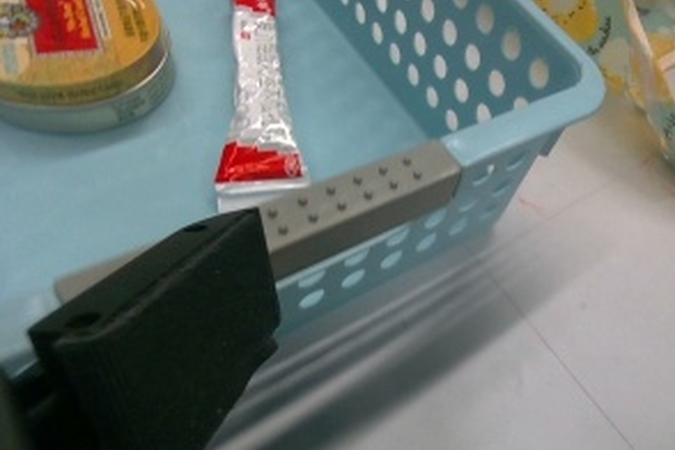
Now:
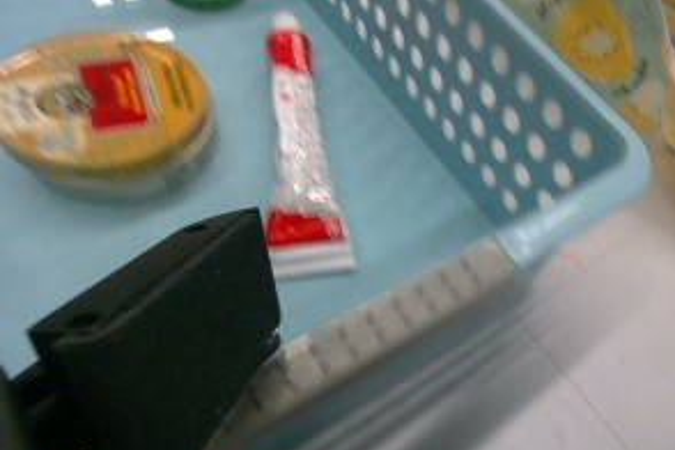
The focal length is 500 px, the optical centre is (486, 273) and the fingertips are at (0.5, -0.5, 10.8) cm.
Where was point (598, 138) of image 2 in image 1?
[554, 66]
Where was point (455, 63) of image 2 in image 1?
[419, 3]
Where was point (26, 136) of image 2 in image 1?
out of view
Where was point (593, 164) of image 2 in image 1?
[548, 90]
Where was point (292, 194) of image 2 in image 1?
[249, 128]
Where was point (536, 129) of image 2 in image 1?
[496, 63]
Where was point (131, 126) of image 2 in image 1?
[77, 50]
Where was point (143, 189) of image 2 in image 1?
[91, 119]
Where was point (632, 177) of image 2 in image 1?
[585, 97]
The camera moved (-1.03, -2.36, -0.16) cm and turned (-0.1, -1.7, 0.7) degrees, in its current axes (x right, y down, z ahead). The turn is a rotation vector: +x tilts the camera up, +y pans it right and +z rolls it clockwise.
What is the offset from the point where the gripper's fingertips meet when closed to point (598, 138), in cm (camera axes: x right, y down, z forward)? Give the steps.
In image 1: (554, 66)
Lens distortion: small
Corrected for the turn = (554, 66) rotated by (0.1, 1.7, -0.7) degrees = (567, 63)
Shift in y = 63 - 138 = -75 px
Pixels from centre = 63 - 273 = -210 px
Depth = (focal length * move down - pixels from centre * move ahead) / shift = (500 * (-2.36) - (-210) * (-0.16)) / (-75) = (-1180 - 33.6) / (-75) = -1213.6 / (-75) = 16.2 cm
Right of the camera = (x - centre x) * depth / focal length = (598 - 486) * 16.2 / 500 = 3.6 cm
Down from the camera = (y - centre y) * depth / focal length = (138 - 273) * 16.2 / 500 = -4.4 cm
From the fingertips = (right, down, depth) - fingertips = (3.6, -4.4, 16.2) - (0.5, -0.5, 10.8) = (3.1, -3.9, 5.4) cm
If I closed now, would that point be between the fingertips? no
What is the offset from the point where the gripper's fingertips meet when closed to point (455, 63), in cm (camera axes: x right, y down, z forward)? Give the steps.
In image 1: (419, 3)
Lens distortion: small
Corrected for the turn = (419, 3) rotated by (0.1, 1.7, -0.7) degrees = (431, 4)
Shift in y = 4 - 63 = -59 px
Pixels from centre = 4 - 273 = -269 px
Depth = (focal length * move down - pixels from centre * move ahead) / shift = (500 * (-2.36) - (-269) * (-0.16)) / (-59) = (-1180 - 43.04) / (-59) = -1223.04 / (-59) = 20.7 cm
Right of the camera = (x - centre x) * depth / focal length = (455 - 486) * 20.7 / 500 = -1.3 cm
Down from the camera = (y - centre y) * depth / focal length = (63 - 273) * 20.7 / 500 = -8.7 cm
From the fingertips = (right, down, depth) - fingertips = (-1.3, -8.7, 20.7) - (0.5, -0.5, 10.8) = (-1.8, -8.2, 9.9) cm
If I closed now, would that point be between the fingertips? no
